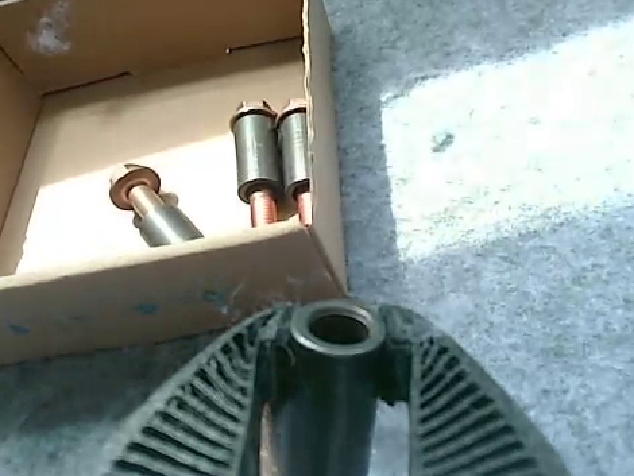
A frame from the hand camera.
**Question:** Does the surface at (491, 157) appear deeper in the image than the surface at (412, 12)? (Y/N)
**Answer:** N

**Question:** Tell me whether the surface at (386, 64) is closer to the camera than the surface at (181, 309). (Y/N)
**Answer:** N

**Question:** Q: distance between the surface at (412, 12) and the surface at (0, 190)? Use a full sentence.
**Answer:** The surface at (412, 12) and the surface at (0, 190) sit about 20.4 centimetres from each other.

**Question:** distance camera the surface at (0, 190)
Use a full sentence.
**Answer:** The surface at (0, 190) appears at a camera distance of 28.3 centimetres.

**Question:** How much distance lies between the surface at (181, 309) and the surface at (439, 215), point to point? Use a full sentence.
**Answer:** A straight line from the surface at (181, 309) to the surface at (439, 215) would be 9.6 centimetres long.

**Question:** What depth would a depth sensor at the camera report for the surface at (439, 215)? Use a full sentence.
**Answer:** Seen from the camera, the surface at (439, 215) lies at a depth of 22.1 centimetres.

**Question:** Can you tell how far the surface at (134, 55) is from the camera? Use a full sentence.
**Answer:** From where the picture was taken, the surface at (134, 55) is about 30.3 centimetres away.

